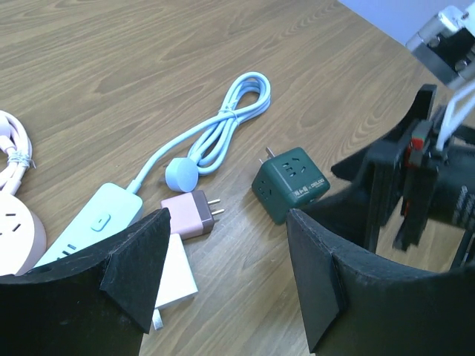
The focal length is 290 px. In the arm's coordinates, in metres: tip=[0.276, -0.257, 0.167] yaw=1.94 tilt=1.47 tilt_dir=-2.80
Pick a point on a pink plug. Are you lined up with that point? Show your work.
Pink plug: at (189, 215)
Going straight down, the gripper lands at: (201, 285)
Gap right in the picture ~ -0.018 m
Gap up in the picture ~ 0.058 m
Picture right, in the arm's axes = (cos(yaw), sin(yaw)) = (cos(1.94), sin(1.94)) = (-0.361, 0.933)
Picture up, in the arm's axes = (-sin(yaw), cos(yaw)) = (-0.933, -0.361)
Move = gap right * picture right + gap up * picture up = -0.018 * (-0.361, 0.933) + 0.058 * (-0.933, -0.361) = (-0.048, -0.038) m
Goal = tip + move = (0.276, -0.257) + (-0.048, -0.038) = (0.228, -0.295) m
Length of the move = sqrt((-0.048)**2 + (-0.038)**2) = 0.061 m
Lined up (within 0.02 m)? 0.061 >= 0.02, so no
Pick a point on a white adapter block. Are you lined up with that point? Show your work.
White adapter block: at (174, 278)
Going straight down, the gripper lands at: (201, 285)
Gap right in the picture ~ -0.025 m
Gap up in the picture ~ -0.002 m
Picture right, in the arm's axes = (cos(yaw), sin(yaw)) = (cos(1.94), sin(1.94)) = (-0.361, 0.933)
Picture up, in the arm's axes = (-sin(yaw), cos(yaw)) = (-0.933, -0.361)
Move = gap right * picture right + gap up * picture up = -0.025 * (-0.361, 0.933) + (-0.002) * (-0.933, -0.361) = (0.011, -0.023) m
Goal = tip + move = (0.276, -0.257) + (0.011, -0.023) = (0.287, -0.280) m
Length of the move = sqrt(0.011**2 + (-0.023)**2) = 0.025 m
Lined up (within 0.02 m)? 0.025 >= 0.02, so no
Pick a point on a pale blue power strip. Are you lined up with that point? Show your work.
Pale blue power strip: at (93, 226)
Going straight down, the gripper lands at: (201, 285)
Gap right in the picture ~ -0.101 m
Gap up in the picture ~ 0.038 m
Picture right, in the arm's axes = (cos(yaw), sin(yaw)) = (cos(1.94), sin(1.94)) = (-0.361, 0.933)
Picture up, in the arm's axes = (-sin(yaw), cos(yaw)) = (-0.933, -0.361)
Move = gap right * picture right + gap up * picture up = -0.101 * (-0.361, 0.933) + 0.038 * (-0.933, -0.361) = (0.001, -0.108) m
Goal = tip + move = (0.276, -0.257) + (0.001, -0.108) = (0.277, -0.365) m
Length of the move = sqrt(0.001**2 + (-0.108)**2) = 0.108 m
Lined up (within 0.02 m)? 0.108 >= 0.02, so no
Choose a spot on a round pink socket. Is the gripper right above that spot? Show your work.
Round pink socket: at (15, 231)
Going straight down, the gripper lands at: (201, 285)
Gap right in the picture ~ -0.159 m
Gap up in the picture ~ 0.028 m
Picture right, in the arm's axes = (cos(yaw), sin(yaw)) = (cos(1.94), sin(1.94)) = (-0.361, 0.933)
Picture up, in the arm's axes = (-sin(yaw), cos(yaw)) = (-0.933, -0.361)
Move = gap right * picture right + gap up * picture up = -0.159 * (-0.361, 0.933) + 0.028 * (-0.933, -0.361) = (0.031, -0.158) m
Goal = tip + move = (0.276, -0.257) + (0.031, -0.158) = (0.307, -0.415) m
Length of the move = sqrt(0.031**2 + (-0.158)**2) = 0.161 m
Lined up (within 0.02 m)? 0.161 >= 0.02, so no
